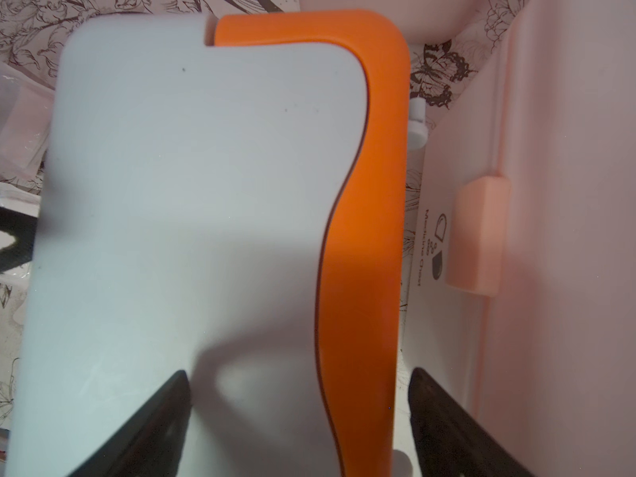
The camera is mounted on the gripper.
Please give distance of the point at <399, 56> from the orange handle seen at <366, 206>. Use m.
About 0.051 meters
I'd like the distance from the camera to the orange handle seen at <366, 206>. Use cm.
About 9.2 centimeters
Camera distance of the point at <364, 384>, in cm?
About 9.1 centimeters
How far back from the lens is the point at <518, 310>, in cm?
About 10.3 centimeters
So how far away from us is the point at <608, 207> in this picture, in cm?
About 9.4 centimeters
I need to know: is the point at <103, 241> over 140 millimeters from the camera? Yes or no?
No
